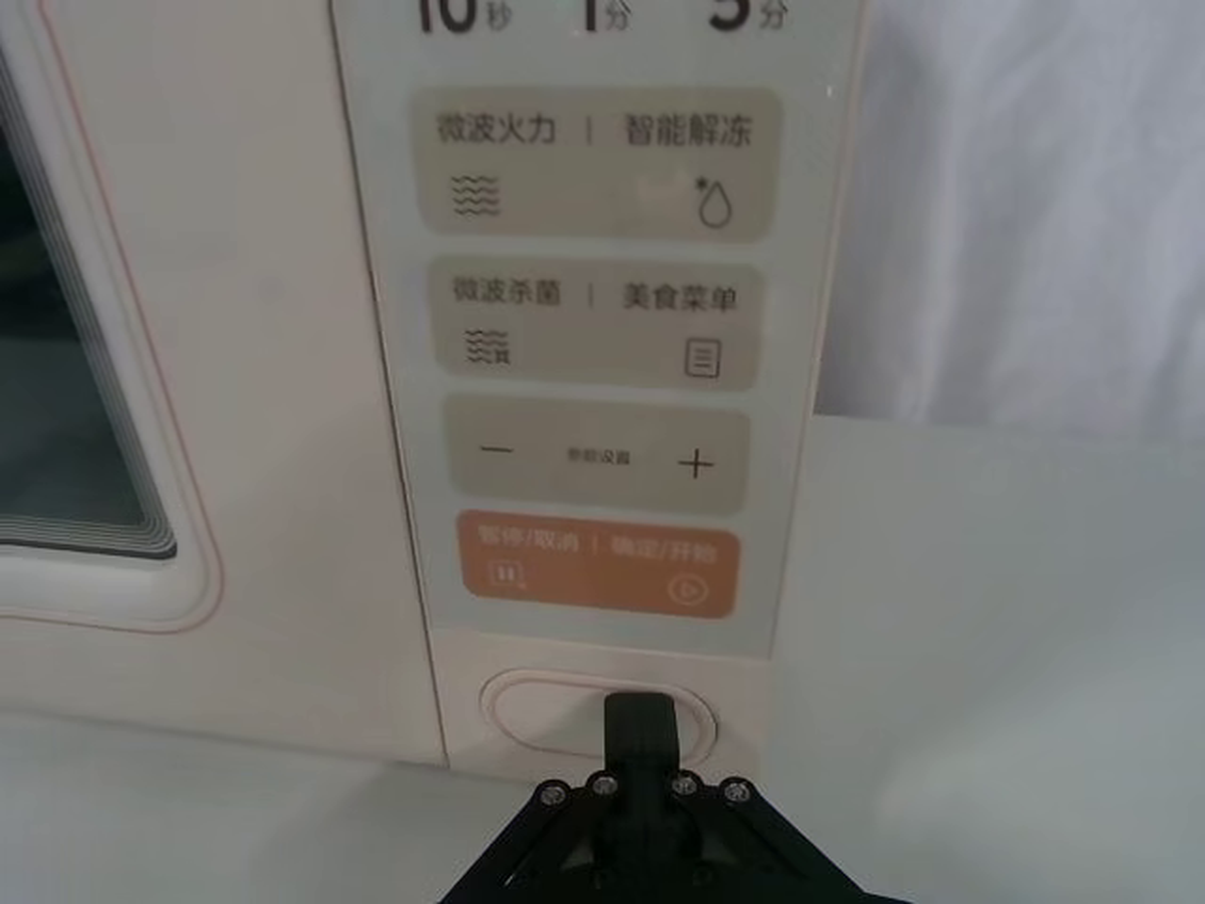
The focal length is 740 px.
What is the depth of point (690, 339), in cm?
12.9
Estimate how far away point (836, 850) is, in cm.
19.5
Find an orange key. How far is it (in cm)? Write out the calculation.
Pixel: (594, 562)
Edge pixels: (461, 552), (736, 576)
Size in pixels = √((736 - 461)² + (576 - 552)²) = 276 px
Real size ≈ 5.8 cm
Distance = focal length × real size / size in pixels = 740 × 5.8 / 276 = 15.6 cm
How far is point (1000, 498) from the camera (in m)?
0.340
